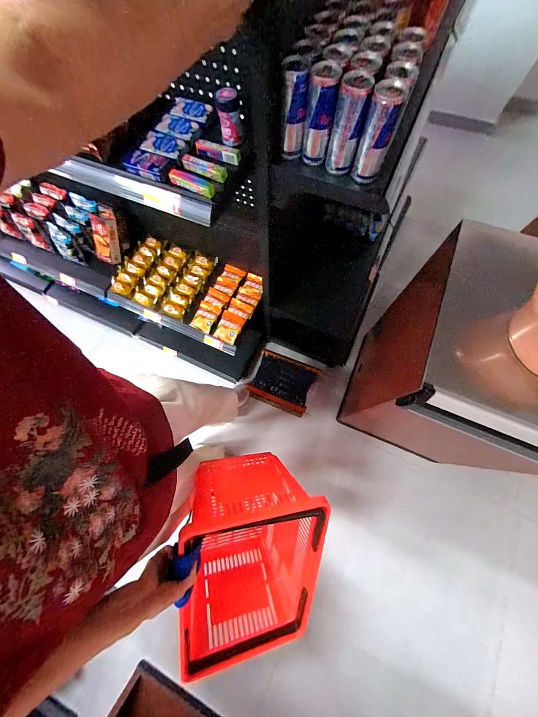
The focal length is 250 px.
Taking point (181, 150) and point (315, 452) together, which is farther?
point (315, 452)

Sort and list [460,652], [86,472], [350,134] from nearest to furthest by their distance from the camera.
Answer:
[86,472]
[350,134]
[460,652]

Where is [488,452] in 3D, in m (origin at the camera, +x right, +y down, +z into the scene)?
(0.981, 0.423, 1.101)

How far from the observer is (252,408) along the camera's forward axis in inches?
54.16

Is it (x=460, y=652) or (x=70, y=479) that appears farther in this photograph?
(x=460, y=652)

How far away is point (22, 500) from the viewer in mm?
192

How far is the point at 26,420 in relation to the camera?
0.20m

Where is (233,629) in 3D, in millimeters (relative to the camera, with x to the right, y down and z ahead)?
(-96, 743, 675)

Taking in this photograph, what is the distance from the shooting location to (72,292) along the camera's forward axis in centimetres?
134.3

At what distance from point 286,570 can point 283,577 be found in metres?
0.02

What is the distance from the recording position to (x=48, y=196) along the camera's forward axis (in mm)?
1144

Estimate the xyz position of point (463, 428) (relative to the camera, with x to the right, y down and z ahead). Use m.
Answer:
(0.457, 0.164, 0.578)

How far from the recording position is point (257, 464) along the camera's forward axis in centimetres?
70.9

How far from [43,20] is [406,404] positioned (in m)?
0.76

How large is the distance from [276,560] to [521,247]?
1229mm

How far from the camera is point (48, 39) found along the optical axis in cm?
19.2

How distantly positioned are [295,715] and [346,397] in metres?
1.38

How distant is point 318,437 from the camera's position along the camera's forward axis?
1.29 metres

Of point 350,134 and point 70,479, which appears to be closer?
point 70,479

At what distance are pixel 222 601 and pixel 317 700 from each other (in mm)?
899

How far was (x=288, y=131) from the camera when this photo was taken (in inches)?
20.36

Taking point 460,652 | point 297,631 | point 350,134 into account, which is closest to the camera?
point 350,134

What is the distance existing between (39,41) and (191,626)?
108.8cm
